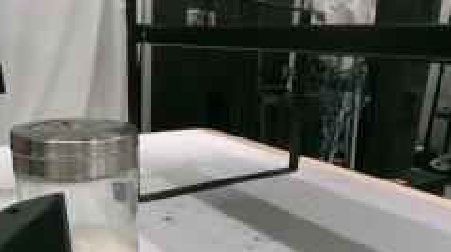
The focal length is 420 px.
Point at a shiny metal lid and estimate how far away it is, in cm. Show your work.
Location: (67, 149)
Endpoints: (12, 149), (136, 149)
Size in the image = 136 - 12 = 124 px
Physical size ≈ 4.4 cm
Distance from the camera = focal length * physical size / size in the image = 420 * 4.4 / 124 = 14.9 cm
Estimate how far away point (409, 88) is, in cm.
230.5
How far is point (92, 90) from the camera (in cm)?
181.1
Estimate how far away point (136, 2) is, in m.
0.328
